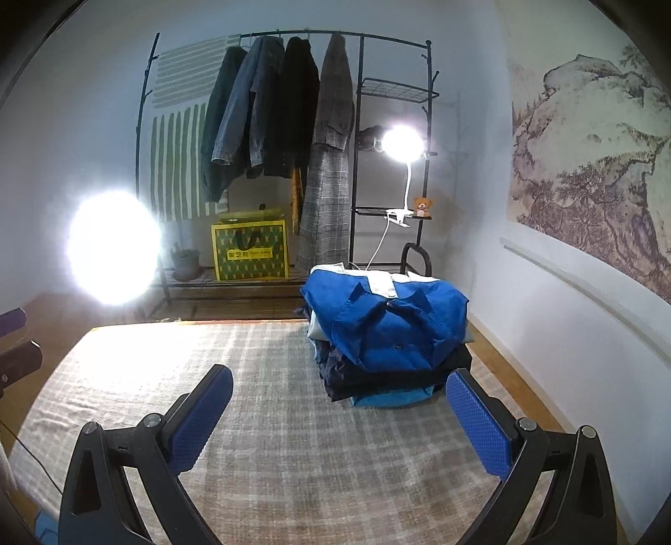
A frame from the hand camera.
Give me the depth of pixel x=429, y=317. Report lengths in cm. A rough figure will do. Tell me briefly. 45 centimeters from the camera.
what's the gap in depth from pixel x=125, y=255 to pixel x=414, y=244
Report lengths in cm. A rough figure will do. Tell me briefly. 68 centimeters farther.
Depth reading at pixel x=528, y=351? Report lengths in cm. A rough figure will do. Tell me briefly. 90 centimeters, roughly.
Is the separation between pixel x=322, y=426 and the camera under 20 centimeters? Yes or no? No.
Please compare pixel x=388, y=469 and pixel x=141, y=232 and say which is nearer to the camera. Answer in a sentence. The nearer one is pixel x=388, y=469.
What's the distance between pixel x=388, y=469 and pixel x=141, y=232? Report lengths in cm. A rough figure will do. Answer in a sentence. It comes to 95 centimeters.
